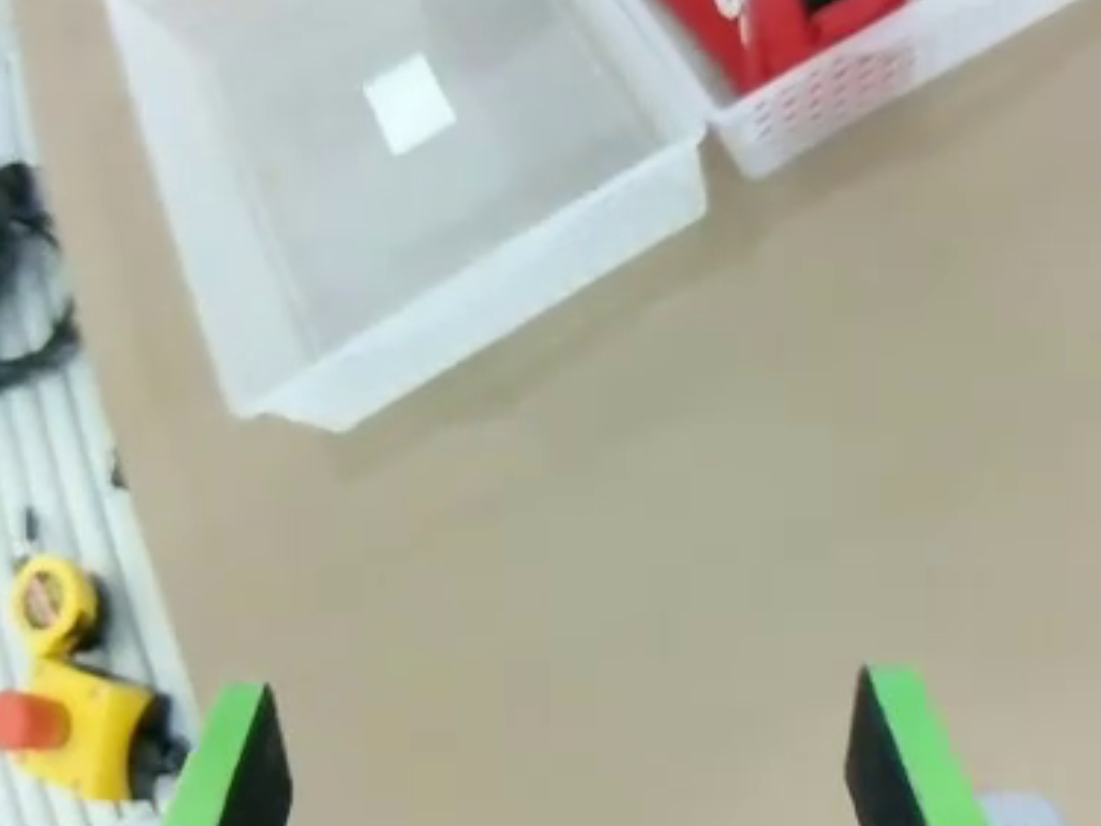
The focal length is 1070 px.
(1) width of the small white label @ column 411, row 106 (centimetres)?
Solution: 3.5
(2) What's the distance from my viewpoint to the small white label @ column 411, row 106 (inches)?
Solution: 20.1
